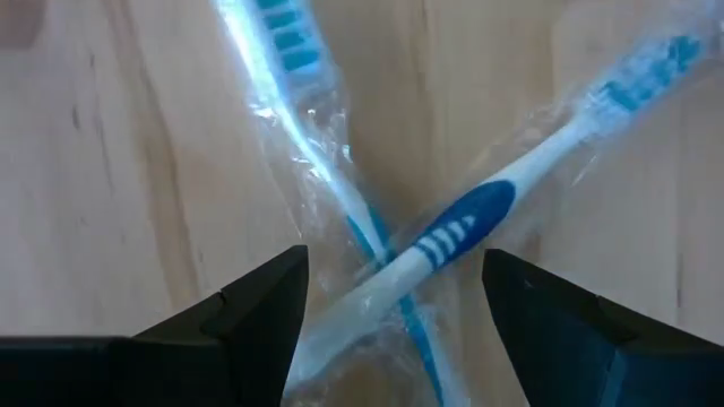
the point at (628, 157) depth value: 12.6 cm
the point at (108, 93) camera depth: 10.8 cm
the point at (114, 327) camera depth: 11.8 cm
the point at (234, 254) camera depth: 11.9 cm
